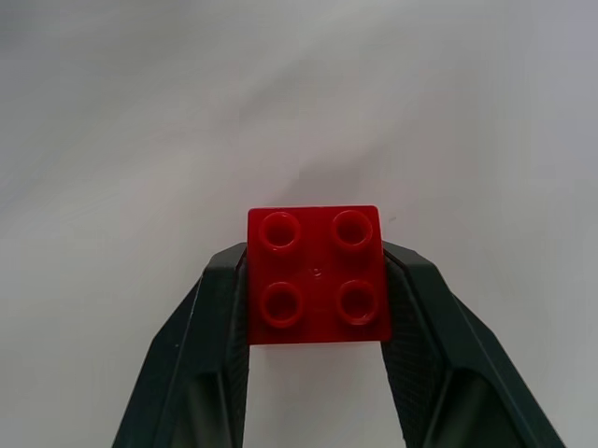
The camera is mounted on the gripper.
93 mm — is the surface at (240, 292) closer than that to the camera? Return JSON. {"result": true}
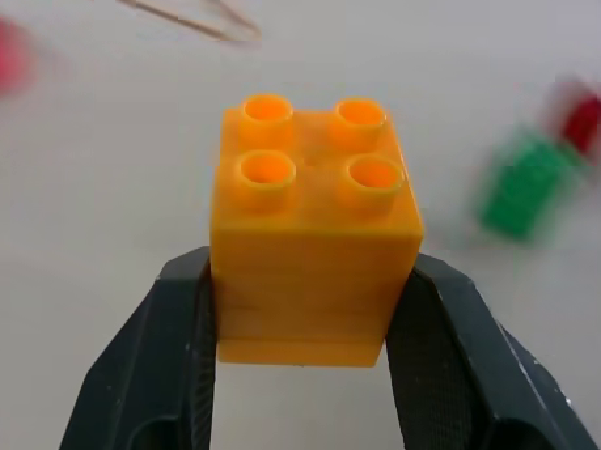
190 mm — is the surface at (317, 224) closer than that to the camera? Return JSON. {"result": true}
